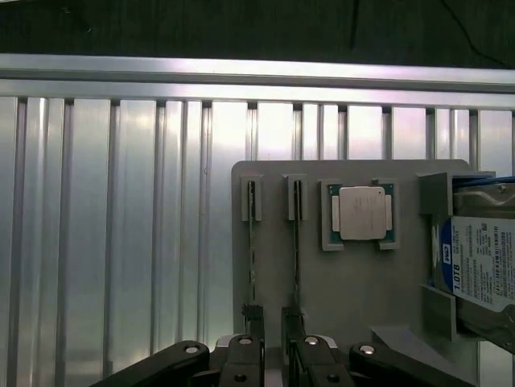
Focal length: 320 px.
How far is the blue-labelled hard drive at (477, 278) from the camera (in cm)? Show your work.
Actual size ≈ 10.5 cm
Edge pixels: (477, 180), (477, 332)
Apparent size = 332 - 180 = 152 px
Distance from the camera = focal length × actual size / apparent size = 320 × 10.5 / 152 = 22.1 cm
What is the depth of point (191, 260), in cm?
27.2
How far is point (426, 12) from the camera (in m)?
1.184
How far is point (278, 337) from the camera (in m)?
0.261
